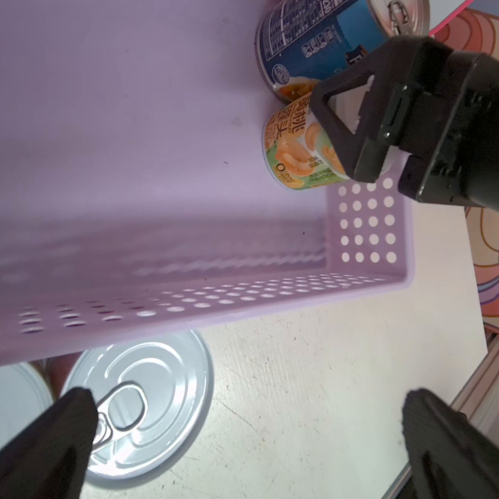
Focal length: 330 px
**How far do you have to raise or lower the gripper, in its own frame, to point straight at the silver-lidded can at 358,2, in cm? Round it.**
up: 11cm

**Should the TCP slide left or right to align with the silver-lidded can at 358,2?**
right

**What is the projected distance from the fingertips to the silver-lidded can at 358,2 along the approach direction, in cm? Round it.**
19cm

